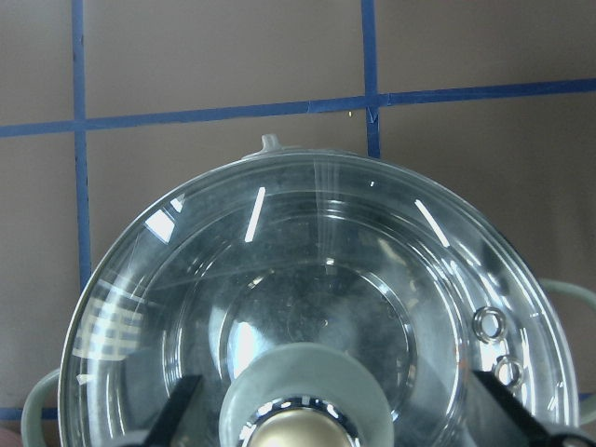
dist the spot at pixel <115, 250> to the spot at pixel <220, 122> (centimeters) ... 16.9
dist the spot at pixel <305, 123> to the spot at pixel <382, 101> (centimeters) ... 6.2
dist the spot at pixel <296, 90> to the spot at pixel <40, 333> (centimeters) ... 28.9
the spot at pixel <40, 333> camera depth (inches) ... 13.9
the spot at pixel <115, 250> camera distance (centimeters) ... 20.8
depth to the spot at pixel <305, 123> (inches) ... 13.4
